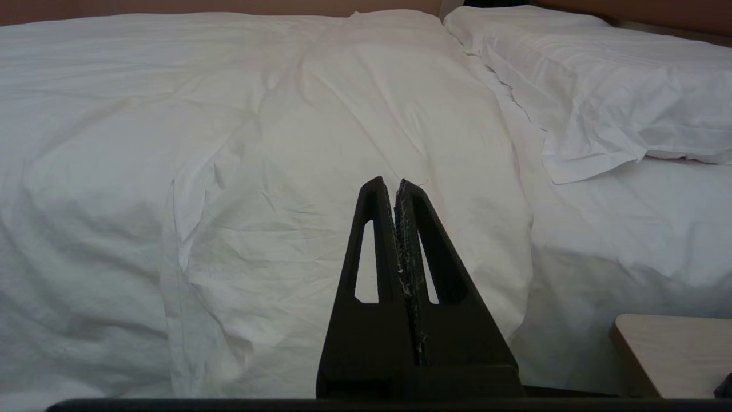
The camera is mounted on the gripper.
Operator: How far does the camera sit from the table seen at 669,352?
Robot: 332 millimeters
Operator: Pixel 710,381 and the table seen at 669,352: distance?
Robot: 31 millimeters
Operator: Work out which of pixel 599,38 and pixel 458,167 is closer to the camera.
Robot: pixel 458,167
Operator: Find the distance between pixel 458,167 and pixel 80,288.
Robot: 450 millimeters
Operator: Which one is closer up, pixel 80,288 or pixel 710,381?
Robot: pixel 710,381
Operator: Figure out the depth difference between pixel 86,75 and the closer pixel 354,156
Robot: 328 millimeters
